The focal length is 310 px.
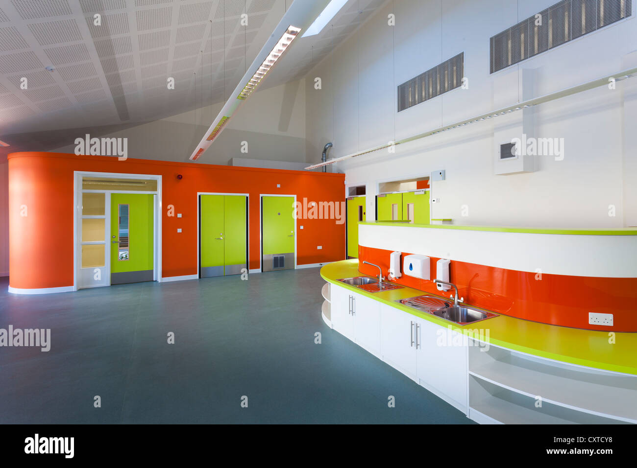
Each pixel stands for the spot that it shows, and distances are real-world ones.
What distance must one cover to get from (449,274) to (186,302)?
475 cm

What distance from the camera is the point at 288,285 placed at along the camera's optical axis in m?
7.20

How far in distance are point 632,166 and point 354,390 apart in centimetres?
464

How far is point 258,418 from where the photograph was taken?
7.96 feet

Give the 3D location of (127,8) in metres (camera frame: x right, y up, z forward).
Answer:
(-2.33, 2.76, 3.77)

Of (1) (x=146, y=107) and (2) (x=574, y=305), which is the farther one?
(1) (x=146, y=107)

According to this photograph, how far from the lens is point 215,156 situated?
10.7 meters

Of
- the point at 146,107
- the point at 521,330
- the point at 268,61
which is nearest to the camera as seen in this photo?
the point at 521,330

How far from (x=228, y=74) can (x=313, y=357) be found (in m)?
7.12

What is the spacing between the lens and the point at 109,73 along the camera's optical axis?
5.12 meters

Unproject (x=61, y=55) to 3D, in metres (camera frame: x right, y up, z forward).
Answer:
(-3.44, 2.40, 4.15)

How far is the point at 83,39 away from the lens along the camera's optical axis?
400 centimetres

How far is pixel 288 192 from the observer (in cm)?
936

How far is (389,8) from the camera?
8.34 metres

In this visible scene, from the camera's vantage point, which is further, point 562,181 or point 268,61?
point 562,181

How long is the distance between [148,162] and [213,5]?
13.4 feet

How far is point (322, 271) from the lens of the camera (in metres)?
4.80

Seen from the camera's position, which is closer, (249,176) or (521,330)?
(521,330)

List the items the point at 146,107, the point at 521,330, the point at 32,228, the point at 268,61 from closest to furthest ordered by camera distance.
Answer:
1. the point at 521,330
2. the point at 268,61
3. the point at 32,228
4. the point at 146,107

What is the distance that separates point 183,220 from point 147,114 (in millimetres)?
3274

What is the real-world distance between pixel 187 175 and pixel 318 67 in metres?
6.95

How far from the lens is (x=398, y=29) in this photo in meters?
8.00

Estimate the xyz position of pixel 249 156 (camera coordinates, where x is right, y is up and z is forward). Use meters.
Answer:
(-2.56, 2.87, 11.42)
